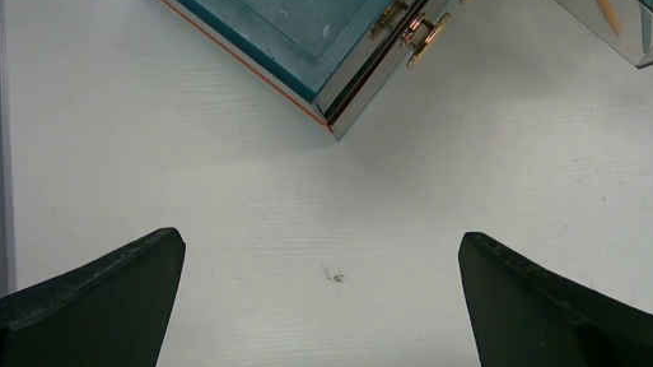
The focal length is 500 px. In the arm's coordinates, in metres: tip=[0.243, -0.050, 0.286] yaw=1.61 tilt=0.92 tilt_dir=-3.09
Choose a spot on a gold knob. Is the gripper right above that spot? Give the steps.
Gold knob: at (421, 32)
Going straight down, the gripper lands at: (339, 217)
Offset right in the picture: about 0.052 m
Offset up in the picture: about 0.114 m
Picture right, in the arm's axes = (cos(yaw), sin(yaw)) = (cos(1.61), sin(1.61)) = (-0.039, 0.999)
Picture up, in the arm's axes = (-sin(yaw), cos(yaw)) = (-0.999, -0.039)
Move = offset right * picture right + offset up * picture up = 0.052 * (-0.039, 0.999) + 0.114 * (-0.999, -0.039) = (-0.116, 0.048) m
New position = tip + move = (0.243, -0.050) + (-0.116, 0.048) = (0.127, -0.002) m
Length of the move = sqrt((-0.116)^2 + 0.048^2) = 0.126 m
Lined up (within 0.02 m)? 0.126 >= 0.02, so no
